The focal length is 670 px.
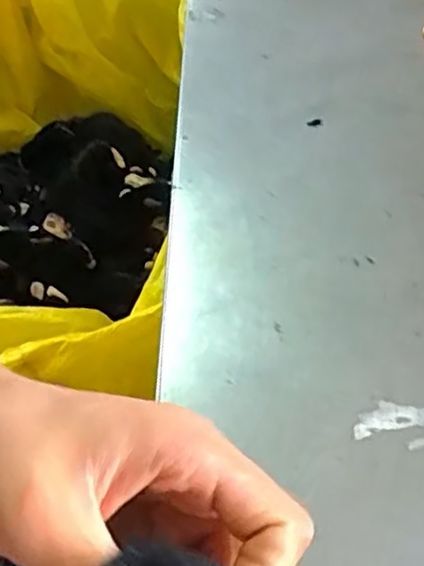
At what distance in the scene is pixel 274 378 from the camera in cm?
36.0

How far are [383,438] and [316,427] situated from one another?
0.034 meters

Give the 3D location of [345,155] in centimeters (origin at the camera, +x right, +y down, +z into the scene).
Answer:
(9.5, -9.1, 47.0)

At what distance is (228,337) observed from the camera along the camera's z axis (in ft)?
1.251

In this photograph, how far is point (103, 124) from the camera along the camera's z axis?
893 millimetres

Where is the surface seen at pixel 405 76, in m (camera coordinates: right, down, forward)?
(0.155, -0.165, 0.523)

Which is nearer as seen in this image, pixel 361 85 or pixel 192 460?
pixel 192 460

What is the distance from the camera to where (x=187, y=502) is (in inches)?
8.71

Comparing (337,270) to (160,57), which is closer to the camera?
(337,270)

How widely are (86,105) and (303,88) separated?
1.726ft

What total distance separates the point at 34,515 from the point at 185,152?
1.089ft

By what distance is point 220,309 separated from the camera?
394 millimetres

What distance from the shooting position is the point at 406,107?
0.498 metres

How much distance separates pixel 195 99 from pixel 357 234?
193 mm

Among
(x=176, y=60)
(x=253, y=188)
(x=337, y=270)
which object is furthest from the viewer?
(x=176, y=60)

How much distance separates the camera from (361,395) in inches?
13.67

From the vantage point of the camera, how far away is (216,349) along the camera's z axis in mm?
377

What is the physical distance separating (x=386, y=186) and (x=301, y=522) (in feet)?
0.946

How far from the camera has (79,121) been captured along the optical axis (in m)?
0.885

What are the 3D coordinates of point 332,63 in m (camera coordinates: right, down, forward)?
(0.097, -0.177, 0.531)

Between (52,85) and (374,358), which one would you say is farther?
(52,85)

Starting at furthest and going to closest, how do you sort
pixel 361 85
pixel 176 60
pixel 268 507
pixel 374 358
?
pixel 176 60 → pixel 361 85 → pixel 374 358 → pixel 268 507

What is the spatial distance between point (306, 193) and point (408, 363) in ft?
0.481
